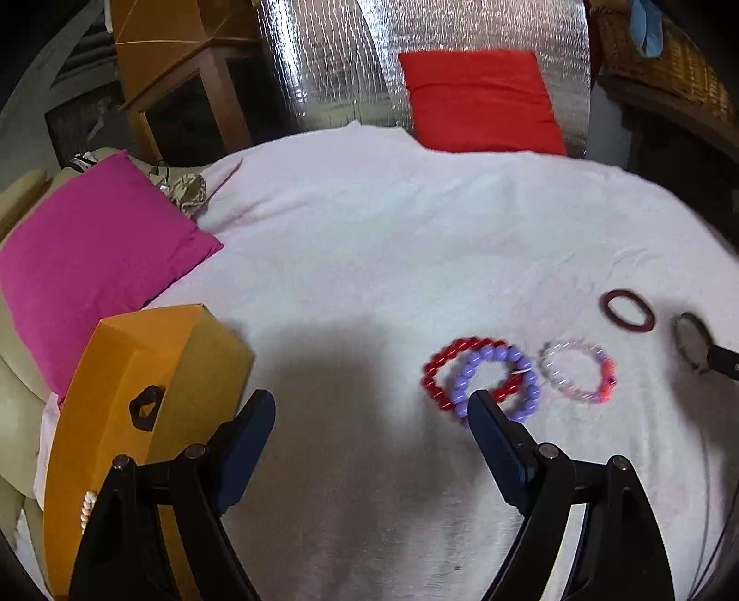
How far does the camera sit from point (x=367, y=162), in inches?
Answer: Looks like 16.9 in.
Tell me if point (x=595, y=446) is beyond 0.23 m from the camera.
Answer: no
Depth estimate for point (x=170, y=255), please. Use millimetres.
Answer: It's about 336 mm away.
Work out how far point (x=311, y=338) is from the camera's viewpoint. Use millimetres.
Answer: Point (x=311, y=338) sits about 215 mm away.
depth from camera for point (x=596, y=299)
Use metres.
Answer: Roughly 0.178 m from the viewpoint.
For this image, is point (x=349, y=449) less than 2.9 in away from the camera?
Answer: no
